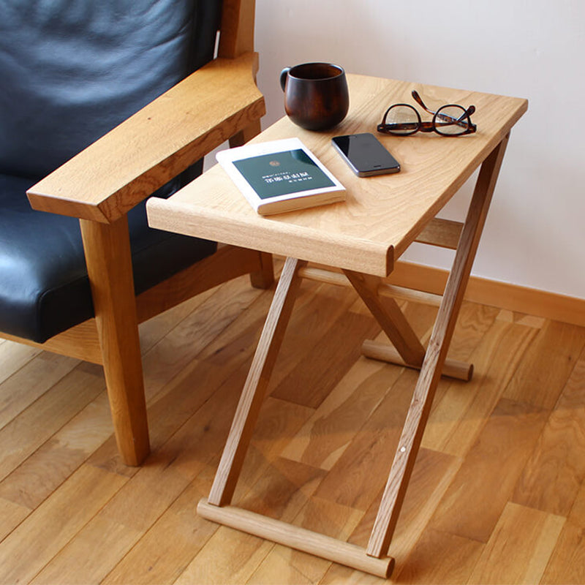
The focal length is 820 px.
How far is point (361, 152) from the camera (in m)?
1.278
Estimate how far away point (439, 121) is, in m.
1.372
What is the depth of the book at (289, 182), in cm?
120.5
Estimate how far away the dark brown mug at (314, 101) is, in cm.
134.5
